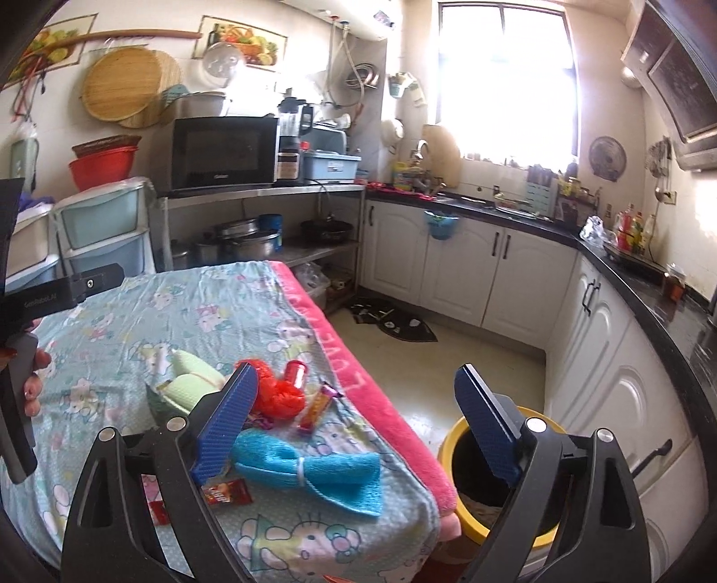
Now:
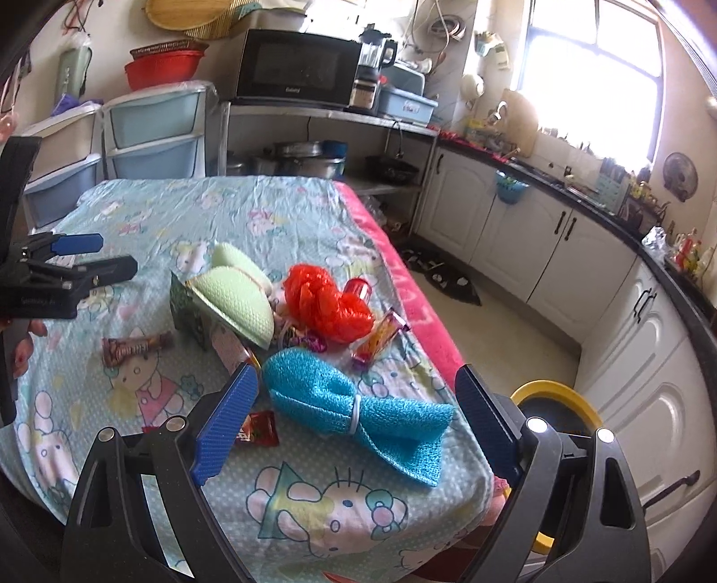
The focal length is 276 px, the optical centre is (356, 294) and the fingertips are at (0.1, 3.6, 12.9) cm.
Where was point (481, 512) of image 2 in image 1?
[432, 531]
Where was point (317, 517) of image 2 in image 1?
[290, 550]
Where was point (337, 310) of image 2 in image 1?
[273, 396]
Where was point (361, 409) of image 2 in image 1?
[304, 467]
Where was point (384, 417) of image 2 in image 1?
[322, 470]
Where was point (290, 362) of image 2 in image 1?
[246, 441]
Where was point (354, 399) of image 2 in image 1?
[298, 461]
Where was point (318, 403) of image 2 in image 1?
[271, 468]
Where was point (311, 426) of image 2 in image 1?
[273, 485]
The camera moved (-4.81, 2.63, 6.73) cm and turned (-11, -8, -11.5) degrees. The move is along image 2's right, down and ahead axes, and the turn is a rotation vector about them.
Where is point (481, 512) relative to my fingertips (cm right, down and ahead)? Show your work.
In image 1: (432, 531)
Lens distortion: too large to triangulate
Depth by eye ≈ 16.8 cm
Right of the camera ≈ 11.2 cm
Down from the camera ≈ 19.5 cm
From the fingertips = (right, down, depth) - fingertips = (11.2, 19.5, 16.8) - (0.1, 3.6, 12.9) = (11.1, 15.9, 3.9) cm
Between the fingers? no
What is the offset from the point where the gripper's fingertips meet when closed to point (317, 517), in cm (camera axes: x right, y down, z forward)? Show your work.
In image 1: (290, 550)
Lens distortion: too large to triangulate
Depth by eye ≈ 14.4 cm
Right of the camera ≈ -2.7 cm
Down from the camera ≈ 15.6 cm
From the fingertips = (right, down, depth) - fingertips = (-2.7, 15.6, 14.4) - (0.1, 3.6, 12.9) = (-2.8, 12.0, 1.5) cm
Between the fingers? no
